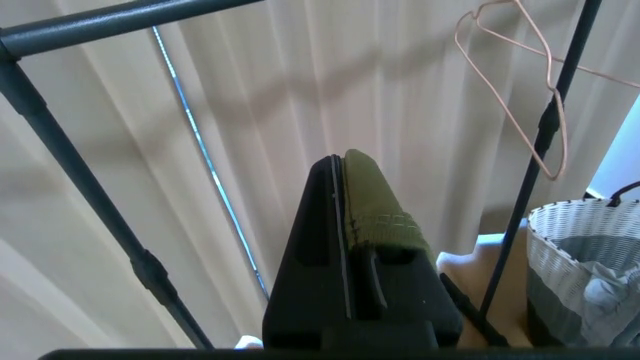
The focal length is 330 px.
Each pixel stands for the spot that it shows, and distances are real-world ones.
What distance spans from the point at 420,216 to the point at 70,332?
3.390 feet

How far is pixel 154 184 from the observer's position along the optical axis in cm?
68.9

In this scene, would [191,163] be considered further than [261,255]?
No

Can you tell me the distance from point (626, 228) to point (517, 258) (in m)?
0.379

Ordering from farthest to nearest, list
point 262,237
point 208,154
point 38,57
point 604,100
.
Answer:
point 604,100 → point 262,237 → point 208,154 → point 38,57

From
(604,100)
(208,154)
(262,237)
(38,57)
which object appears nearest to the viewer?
(38,57)

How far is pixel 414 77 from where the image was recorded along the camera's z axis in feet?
2.508

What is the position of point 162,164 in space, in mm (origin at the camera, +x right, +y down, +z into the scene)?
(-303, -27, 655)

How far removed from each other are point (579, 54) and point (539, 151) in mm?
189

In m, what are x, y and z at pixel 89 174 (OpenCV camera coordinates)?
(-0.222, -0.003, 0.322)

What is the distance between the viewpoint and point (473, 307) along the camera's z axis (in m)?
1.099

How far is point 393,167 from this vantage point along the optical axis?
2.945ft

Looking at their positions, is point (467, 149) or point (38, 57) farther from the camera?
point (467, 149)

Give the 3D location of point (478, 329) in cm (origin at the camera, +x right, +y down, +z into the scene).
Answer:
(53.9, 49.8, 105.7)

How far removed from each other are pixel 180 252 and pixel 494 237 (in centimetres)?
114.7

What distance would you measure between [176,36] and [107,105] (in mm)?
193

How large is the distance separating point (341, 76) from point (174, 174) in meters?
0.399

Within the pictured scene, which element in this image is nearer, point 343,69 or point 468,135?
point 343,69

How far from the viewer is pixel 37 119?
0.908ft

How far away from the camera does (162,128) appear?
0.588 meters

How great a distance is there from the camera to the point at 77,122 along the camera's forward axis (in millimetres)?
537

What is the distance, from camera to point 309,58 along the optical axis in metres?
0.655

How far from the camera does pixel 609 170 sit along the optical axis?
121.6 centimetres
